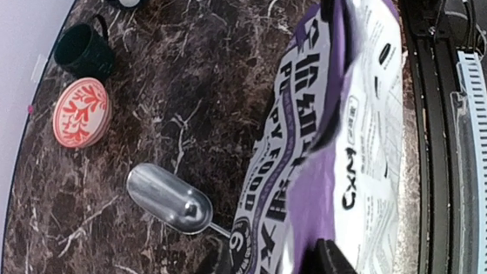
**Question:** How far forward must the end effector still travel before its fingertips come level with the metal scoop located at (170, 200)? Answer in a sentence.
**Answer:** The remaining forward travel before the fingers are even with the metal scoop located at (170, 200) is 191 millimeters.

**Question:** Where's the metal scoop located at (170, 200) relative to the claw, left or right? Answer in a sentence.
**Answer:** Aligning the TCP with the metal scoop located at (170, 200) requires a shift to the left.

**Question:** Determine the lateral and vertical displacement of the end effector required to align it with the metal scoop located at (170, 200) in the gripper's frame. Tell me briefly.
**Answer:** Move the gripper 119 millimeters left and 163 millimeters down.

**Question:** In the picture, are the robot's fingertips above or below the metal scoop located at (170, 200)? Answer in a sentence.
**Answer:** The robot's fingertips appear below the metal scoop located at (170, 200) in the picture.

